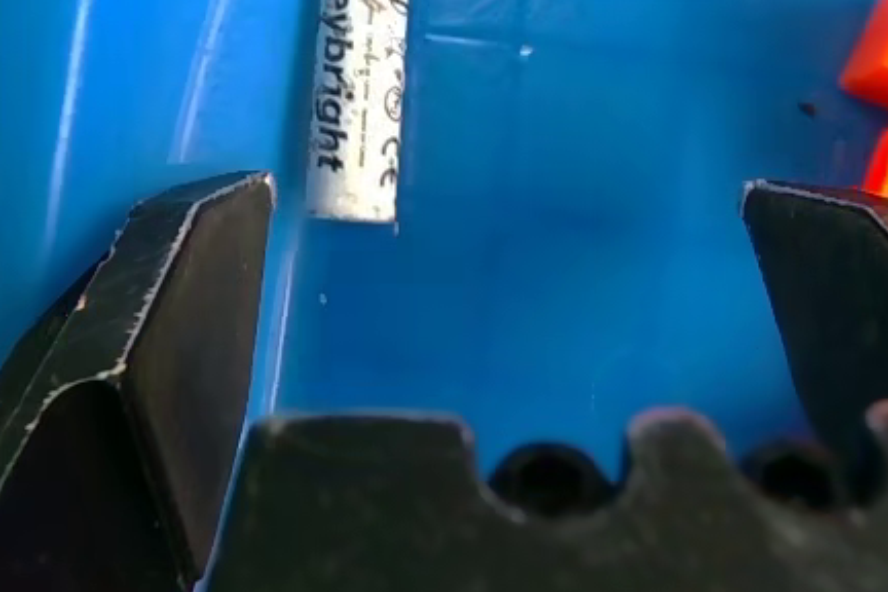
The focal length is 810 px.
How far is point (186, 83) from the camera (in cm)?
9.8
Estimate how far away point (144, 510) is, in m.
0.066
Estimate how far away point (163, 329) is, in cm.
6.6
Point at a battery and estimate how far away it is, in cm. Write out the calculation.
Pixel: (362, 62)
Edge pixels: (316, 58), (406, 64)
Size in the image = sqrt((406 - 316)^2 + (64 - 58)^2) = 90 px
Physical size: about 1.4 cm
Depth = focal length * physical size / size in the image = 810 * 1.4 / 90 = 12.6 cm
